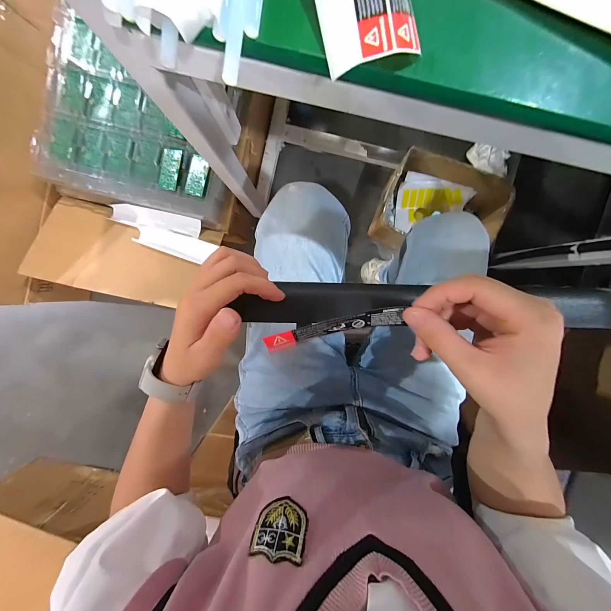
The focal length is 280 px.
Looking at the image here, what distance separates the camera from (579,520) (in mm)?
1061

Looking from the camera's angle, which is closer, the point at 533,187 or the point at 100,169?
the point at 100,169

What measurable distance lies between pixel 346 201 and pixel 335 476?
930mm

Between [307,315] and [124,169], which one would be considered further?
[124,169]

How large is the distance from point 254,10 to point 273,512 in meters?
0.396

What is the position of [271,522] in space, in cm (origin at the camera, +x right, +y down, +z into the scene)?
(-2.8, 17.7, 22.6)

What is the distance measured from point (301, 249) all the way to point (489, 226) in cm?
74.4

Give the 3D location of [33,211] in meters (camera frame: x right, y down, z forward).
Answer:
(-0.740, -0.256, 0.757)

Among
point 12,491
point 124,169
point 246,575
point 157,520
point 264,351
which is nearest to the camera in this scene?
point 246,575

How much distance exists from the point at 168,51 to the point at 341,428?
0.425 m

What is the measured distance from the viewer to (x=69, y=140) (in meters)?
0.693

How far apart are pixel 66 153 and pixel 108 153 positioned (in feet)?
0.369

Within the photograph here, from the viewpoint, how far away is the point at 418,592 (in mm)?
178

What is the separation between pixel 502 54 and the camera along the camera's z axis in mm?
216

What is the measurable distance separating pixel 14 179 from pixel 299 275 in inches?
32.82

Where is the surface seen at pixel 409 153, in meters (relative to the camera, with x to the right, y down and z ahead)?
(0.291, -0.425, 0.778)

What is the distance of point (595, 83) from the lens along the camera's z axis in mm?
211

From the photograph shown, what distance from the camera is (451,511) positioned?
0.250 m

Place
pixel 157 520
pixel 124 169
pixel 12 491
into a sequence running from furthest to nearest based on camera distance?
pixel 12 491
pixel 124 169
pixel 157 520

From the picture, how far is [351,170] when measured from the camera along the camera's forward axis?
3.279 feet

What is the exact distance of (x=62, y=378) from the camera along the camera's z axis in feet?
3.747

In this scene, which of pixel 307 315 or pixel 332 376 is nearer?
pixel 307 315

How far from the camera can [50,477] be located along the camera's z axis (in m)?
1.028
